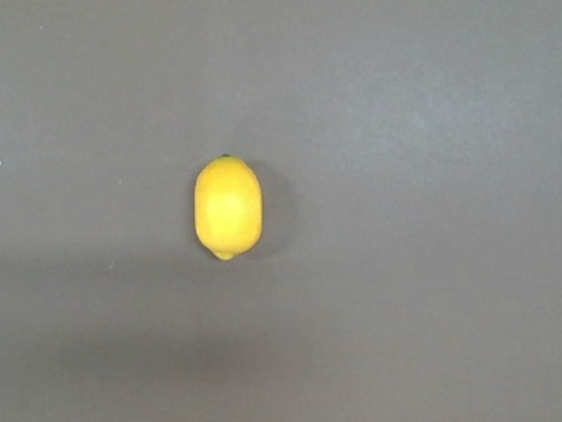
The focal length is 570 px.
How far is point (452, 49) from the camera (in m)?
0.515
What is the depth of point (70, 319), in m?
0.566
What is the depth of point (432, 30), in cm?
51.2
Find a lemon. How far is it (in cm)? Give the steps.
Pixel: (227, 194)
Opposite edges: (228, 155), (228, 258)
Size in the image = 258 - 155 = 103 px
Real size: about 9.0 cm
Depth = focal length * real size / size in the image = 570 * 9.0 / 103 = 49.8 cm
